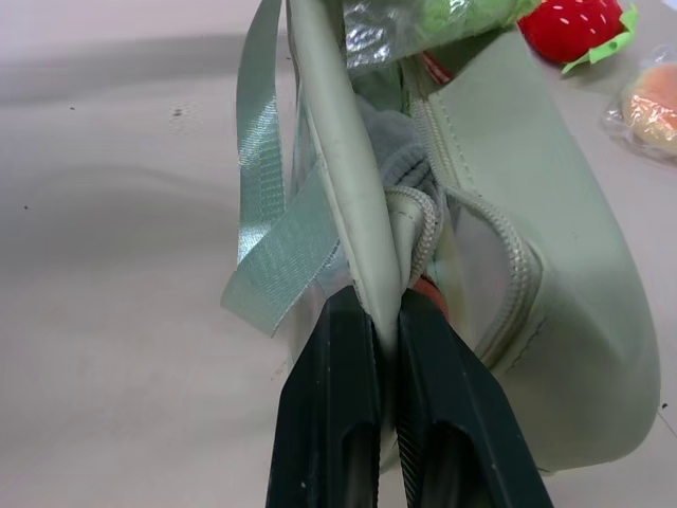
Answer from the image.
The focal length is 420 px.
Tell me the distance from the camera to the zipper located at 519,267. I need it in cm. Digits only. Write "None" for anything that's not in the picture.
8.2
